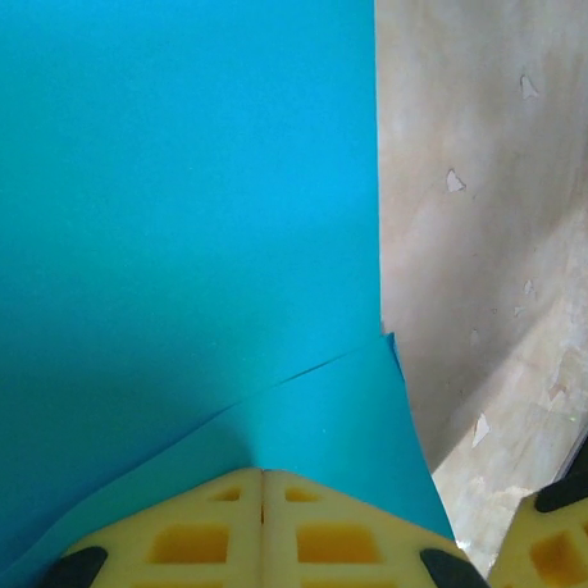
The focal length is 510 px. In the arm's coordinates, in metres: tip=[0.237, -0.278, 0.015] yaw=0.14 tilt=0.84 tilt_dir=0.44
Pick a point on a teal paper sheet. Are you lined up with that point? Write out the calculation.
Teal paper sheet: pixel (336, 425)
Spot straight below the gripper: (250, 489)
Gap right in the picture ≈ 0.024 m
Gap up in the picture ≈ 0.006 m
Picture right, in the arm's axes = (cos(yaw), sin(yaw)) = (cos(0.14), sin(0.14)) = (0.990, 0.140)
Picture up, in the arm's axes = (-sin(yaw), cos(yaw)) = (-0.140, 0.990)
Move = gap right · picture right + gap up · picture up = 0.024 · (0.990, 0.140) + 0.006 · (-0.140, 0.990) = (0.023, 0.009) m
Target = tip + move = (0.237, -0.278) + (0.023, 0.009) = (0.260, -0.269) m
Length of the move = √(0.023² + 0.009²) = 0.025 m
Lined up (within 0.02 m)? 0.025 ≥ 0.02, so no
